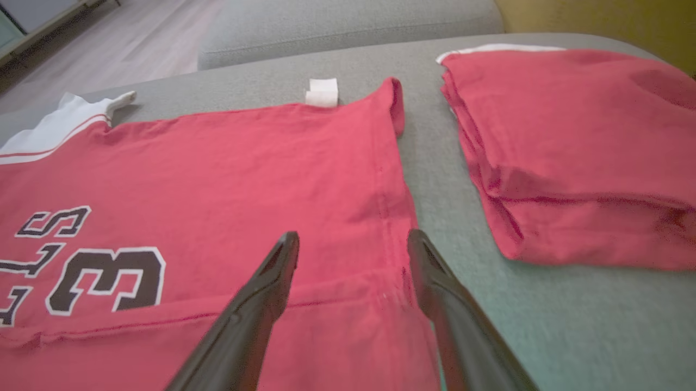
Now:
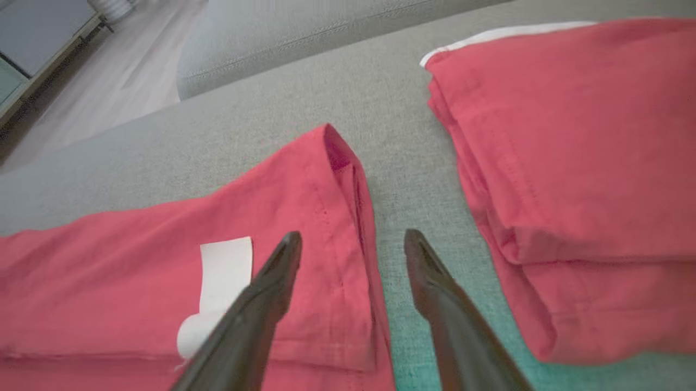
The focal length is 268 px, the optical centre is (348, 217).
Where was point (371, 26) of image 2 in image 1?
[388, 37]
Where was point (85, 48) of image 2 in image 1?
[88, 15]
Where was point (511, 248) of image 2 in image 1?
[494, 190]
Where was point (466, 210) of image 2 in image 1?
[462, 166]
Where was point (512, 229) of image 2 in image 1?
[498, 169]
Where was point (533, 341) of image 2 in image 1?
[505, 250]
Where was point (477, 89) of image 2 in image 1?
[480, 81]
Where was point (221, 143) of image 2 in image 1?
[257, 101]
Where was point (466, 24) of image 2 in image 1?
[471, 44]
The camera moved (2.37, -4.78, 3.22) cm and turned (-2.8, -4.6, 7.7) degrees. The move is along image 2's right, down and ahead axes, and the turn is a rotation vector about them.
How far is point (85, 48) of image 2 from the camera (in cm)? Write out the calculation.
Match in image 1: (88, 15)
Lens distortion: too large to triangulate
Depth by eye ≈ 214.3 cm
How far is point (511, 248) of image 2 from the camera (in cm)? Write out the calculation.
Match in image 1: (494, 190)
Lens distortion: small
Corrected for the turn = (494, 190) rotated by (2.8, 4.6, -7.7) degrees = (518, 153)
Parallax in y = 153 − 248 = -95 px
Pixels from centre = 153 − 217 = -64 px
Depth = (focal length × move down − pixels from centre × move ahead) ÷ parallax = (268 × (-4.78) − (-64) × 3.22) ÷ (-95) = (-1281.04 − (-206.08)) ÷ (-95) = -1074.96 ÷ (-95) = 11.3 cm
